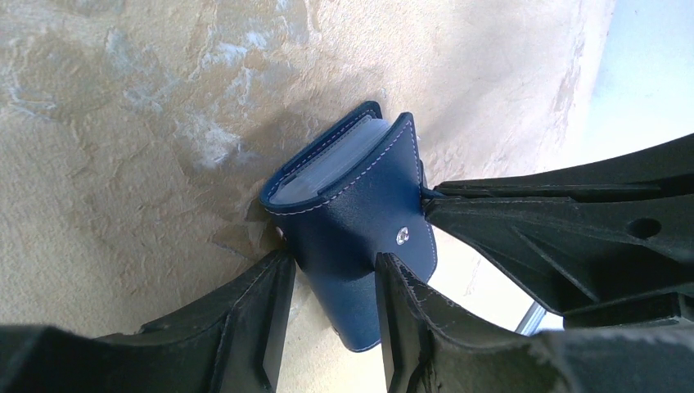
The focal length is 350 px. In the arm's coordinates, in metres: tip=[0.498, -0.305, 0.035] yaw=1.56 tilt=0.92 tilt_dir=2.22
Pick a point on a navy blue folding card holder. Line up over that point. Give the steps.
Navy blue folding card holder: pixel (360, 221)
Spot straight below the gripper: (334, 256)
Gap right in the image ~ 0.007 m
Gap up in the image ~ 0.016 m
Image right, in the arm's axes = (cos(yaw), sin(yaw)) = (cos(1.56), sin(1.56)) = (0.011, 1.000)
Image up, in the arm's axes = (-sin(yaw), cos(yaw)) = (-1.000, 0.011)
Move = gap right * image right + gap up * image up = 0.007 * (0.011, 1.000) + 0.016 * (-1.000, 0.011) = (-0.016, 0.007) m
Goal = tip + move = (0.498, -0.305) + (-0.016, 0.007) = (0.482, -0.298) m
Distance to move = sqrt((-0.016)**2 + 0.007**2) = 0.017 m
Already lined up (within 0.02 m)? 0.017 < 0.02, so yes
